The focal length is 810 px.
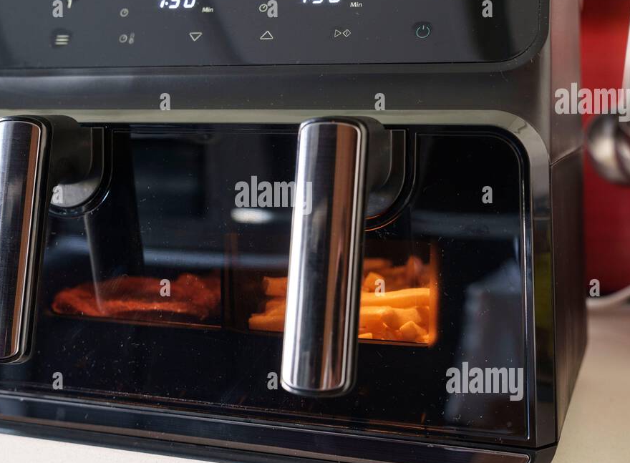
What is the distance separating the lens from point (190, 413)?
0.43 meters

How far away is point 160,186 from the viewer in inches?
17.1

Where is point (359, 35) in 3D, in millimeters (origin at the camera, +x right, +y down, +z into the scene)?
(22, -101, 415)

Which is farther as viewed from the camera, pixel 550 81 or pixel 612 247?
pixel 612 247

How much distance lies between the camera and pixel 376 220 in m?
0.40

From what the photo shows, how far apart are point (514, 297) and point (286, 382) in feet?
0.40

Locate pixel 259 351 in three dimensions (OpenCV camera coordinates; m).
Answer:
(-0.03, 0.06, 0.43)

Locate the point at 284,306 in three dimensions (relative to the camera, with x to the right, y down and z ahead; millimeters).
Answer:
(-16, 40, 428)

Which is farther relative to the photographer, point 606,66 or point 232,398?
point 606,66

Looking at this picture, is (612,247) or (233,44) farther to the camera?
(612,247)

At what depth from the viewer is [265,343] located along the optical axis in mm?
425

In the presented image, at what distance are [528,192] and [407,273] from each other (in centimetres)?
7

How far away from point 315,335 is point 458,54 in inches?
6.3

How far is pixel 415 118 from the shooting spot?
393 mm

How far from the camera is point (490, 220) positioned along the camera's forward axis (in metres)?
0.39

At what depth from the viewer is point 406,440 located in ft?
1.31

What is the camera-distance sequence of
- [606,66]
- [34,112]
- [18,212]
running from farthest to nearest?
[606,66]
[34,112]
[18,212]

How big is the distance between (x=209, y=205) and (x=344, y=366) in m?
0.14

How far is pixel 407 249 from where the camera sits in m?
0.40

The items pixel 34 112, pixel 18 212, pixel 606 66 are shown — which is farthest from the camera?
pixel 606 66

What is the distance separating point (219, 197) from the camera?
426 mm

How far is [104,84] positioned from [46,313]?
5.3 inches

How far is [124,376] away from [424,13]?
25cm
